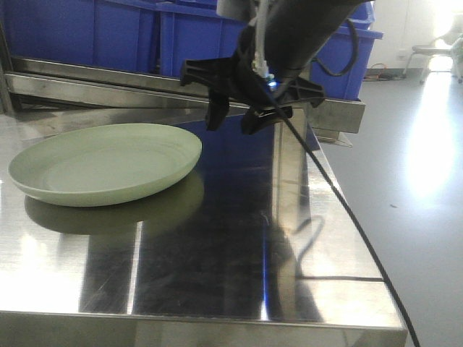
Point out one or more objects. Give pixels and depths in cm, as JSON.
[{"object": "stainless steel shelf rail", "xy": [58, 82], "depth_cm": 76.6}]
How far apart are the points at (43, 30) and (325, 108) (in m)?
0.67
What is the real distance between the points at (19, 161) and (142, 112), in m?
0.36
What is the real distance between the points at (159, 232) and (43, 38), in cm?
68.3
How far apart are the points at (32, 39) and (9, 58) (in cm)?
8.7
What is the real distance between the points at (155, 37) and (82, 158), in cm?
47.9
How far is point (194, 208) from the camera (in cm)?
41.9
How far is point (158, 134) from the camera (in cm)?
53.3
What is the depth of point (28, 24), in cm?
81.4
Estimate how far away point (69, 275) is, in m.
0.28
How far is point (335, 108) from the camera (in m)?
0.78
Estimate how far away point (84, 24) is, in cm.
81.9
